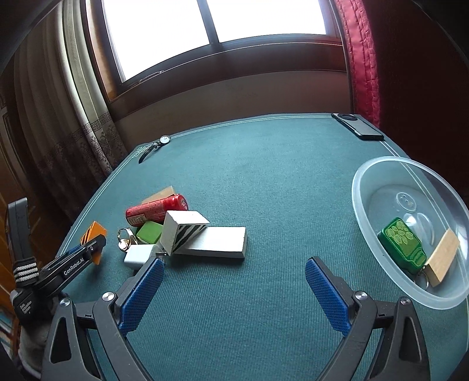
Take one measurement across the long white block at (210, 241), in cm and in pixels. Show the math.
Physical size ≈ 3.3 cm
Endpoints: (210, 256), (212, 226)
Apparent size = √((212 − 210)² + (256 − 226)²) = 30 px
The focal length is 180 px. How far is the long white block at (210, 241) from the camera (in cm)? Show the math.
Depth = focal length × physical size ÷ apparent size = 180 × 3.3 ÷ 30 = 19.8 cm
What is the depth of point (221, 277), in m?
0.17
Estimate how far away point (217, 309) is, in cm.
14.6
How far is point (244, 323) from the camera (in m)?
0.13
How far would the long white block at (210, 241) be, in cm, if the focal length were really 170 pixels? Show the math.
Depth = focal length × physical size ÷ apparent size = 170 × 3.3 ÷ 30 = 18.7 cm
